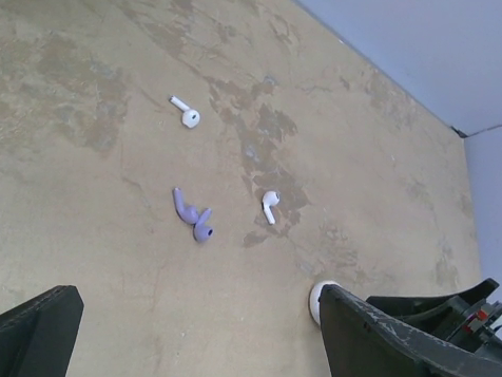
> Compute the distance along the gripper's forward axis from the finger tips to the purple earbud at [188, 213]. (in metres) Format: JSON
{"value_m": 0.157}
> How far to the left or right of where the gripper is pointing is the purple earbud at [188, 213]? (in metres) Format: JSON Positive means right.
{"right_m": -0.016}
